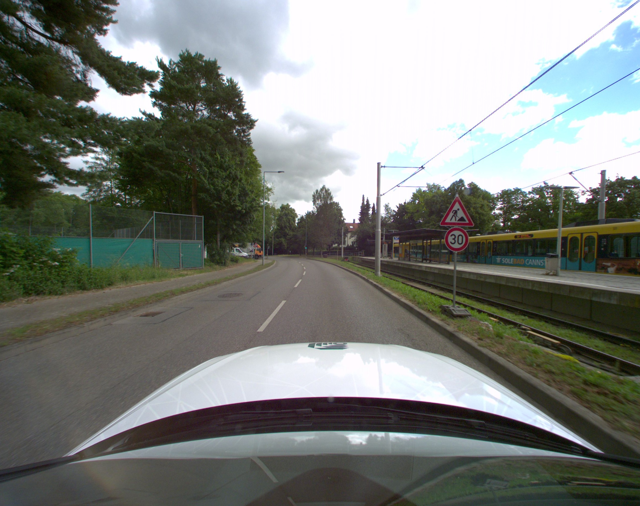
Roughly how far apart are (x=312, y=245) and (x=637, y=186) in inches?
2443

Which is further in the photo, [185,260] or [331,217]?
[331,217]

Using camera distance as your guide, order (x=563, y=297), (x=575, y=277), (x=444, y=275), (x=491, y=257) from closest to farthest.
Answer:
(x=563, y=297) → (x=575, y=277) → (x=444, y=275) → (x=491, y=257)

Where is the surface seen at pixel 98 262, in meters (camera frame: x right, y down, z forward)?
(-13.12, 0.61, 13.91)

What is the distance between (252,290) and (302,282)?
327 cm

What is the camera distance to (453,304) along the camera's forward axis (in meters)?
8.22

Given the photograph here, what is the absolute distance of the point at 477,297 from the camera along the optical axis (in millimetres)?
10514

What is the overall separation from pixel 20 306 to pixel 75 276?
7.74 feet

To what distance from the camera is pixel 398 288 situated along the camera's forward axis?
9.01 m

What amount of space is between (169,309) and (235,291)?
2.94 meters

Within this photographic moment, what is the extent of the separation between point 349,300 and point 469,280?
921 centimetres

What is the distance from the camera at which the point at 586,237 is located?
42.4 feet

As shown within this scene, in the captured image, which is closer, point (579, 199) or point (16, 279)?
point (16, 279)

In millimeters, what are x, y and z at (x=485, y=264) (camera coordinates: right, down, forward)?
(12896, 1009, 19158)

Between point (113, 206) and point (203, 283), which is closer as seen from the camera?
point (203, 283)

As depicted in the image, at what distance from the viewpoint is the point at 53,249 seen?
26.9 ft

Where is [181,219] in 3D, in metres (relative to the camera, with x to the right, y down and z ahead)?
(-15.95, -3.50, 26.70)

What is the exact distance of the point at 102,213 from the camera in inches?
1583

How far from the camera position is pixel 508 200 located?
61390 millimetres

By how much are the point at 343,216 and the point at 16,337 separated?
192 feet

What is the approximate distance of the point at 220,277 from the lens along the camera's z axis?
44.8ft

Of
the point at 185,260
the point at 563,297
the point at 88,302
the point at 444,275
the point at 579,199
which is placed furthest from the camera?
the point at 579,199

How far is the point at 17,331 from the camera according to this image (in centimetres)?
421
